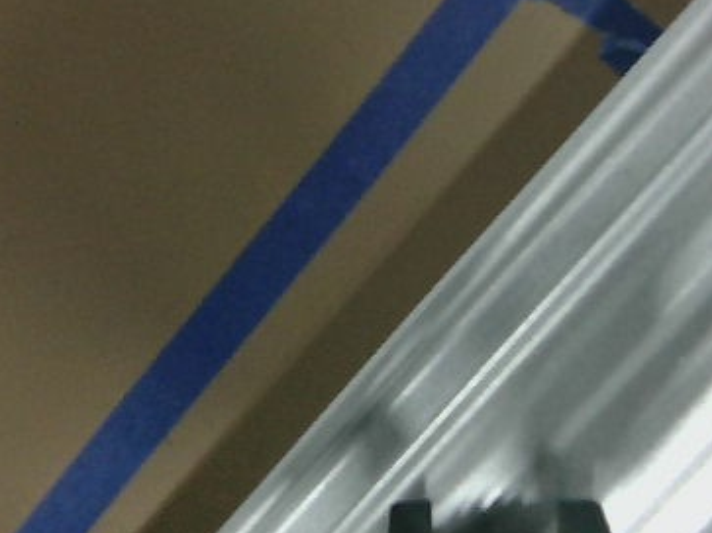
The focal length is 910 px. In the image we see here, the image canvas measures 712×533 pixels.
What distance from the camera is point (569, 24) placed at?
147mm

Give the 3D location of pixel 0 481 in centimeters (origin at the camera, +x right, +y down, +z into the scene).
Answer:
(-6.2, 3.8, 16.7)

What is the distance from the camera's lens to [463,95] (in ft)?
0.493

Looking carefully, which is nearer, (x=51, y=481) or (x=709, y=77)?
(x=709, y=77)

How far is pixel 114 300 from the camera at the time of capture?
161mm

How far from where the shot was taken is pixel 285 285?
6.21 inches

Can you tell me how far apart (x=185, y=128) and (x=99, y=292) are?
0.032 metres

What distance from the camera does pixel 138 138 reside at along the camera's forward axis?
0.514ft

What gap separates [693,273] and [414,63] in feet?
0.191

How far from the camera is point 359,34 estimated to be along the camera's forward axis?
5.93 inches

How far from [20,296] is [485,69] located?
89 millimetres

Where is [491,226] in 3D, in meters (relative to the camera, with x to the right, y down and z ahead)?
(0.023, -0.007, 0.151)

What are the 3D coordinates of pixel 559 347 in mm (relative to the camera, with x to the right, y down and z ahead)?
(35, 14, 153)

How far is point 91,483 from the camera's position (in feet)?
0.544

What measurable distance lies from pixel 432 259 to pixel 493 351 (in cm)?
1.9

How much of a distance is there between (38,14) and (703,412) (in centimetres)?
13.1

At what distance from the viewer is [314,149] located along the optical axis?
154 millimetres

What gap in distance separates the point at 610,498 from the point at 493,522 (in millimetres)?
21

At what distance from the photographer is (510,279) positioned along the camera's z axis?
5.99 inches
